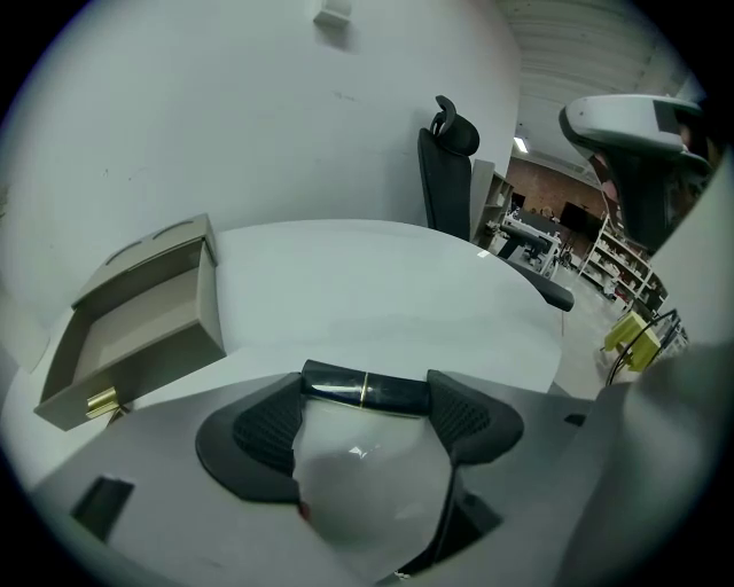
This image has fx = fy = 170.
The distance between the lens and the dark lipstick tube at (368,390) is 81 millimeters.
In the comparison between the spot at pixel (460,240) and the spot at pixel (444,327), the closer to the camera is the spot at pixel (444,327).
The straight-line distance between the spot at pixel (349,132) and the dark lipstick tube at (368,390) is 589 millimeters.
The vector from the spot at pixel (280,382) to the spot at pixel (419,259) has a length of 242 millimeters.
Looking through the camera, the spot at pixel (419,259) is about 257 millimeters away.
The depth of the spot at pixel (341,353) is 126 millimeters.
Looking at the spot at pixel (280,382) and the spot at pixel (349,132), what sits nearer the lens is the spot at pixel (280,382).
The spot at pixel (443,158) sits 472 millimeters from the camera.
